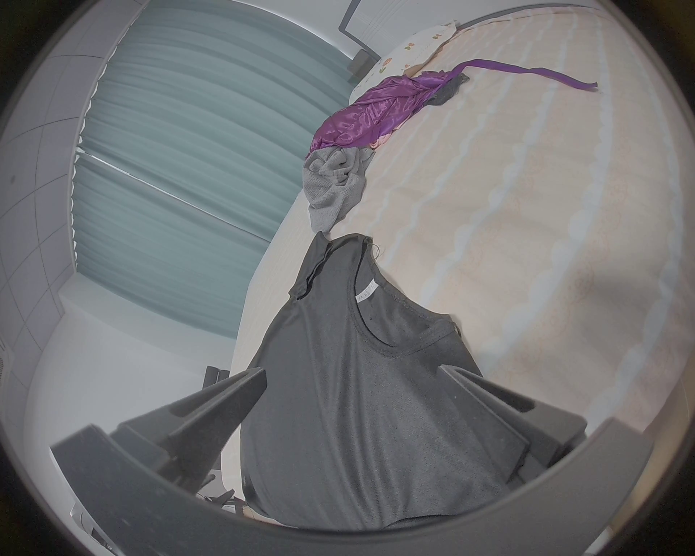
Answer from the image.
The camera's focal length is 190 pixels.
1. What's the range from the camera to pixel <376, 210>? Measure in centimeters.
~28.6 centimeters
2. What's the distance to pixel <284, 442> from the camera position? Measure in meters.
~0.237 meters
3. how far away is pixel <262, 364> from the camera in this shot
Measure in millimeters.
~440 millimeters
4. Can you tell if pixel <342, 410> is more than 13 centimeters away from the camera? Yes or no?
yes
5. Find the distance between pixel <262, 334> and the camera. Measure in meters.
~0.556 meters
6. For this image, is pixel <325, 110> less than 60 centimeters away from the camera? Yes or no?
no
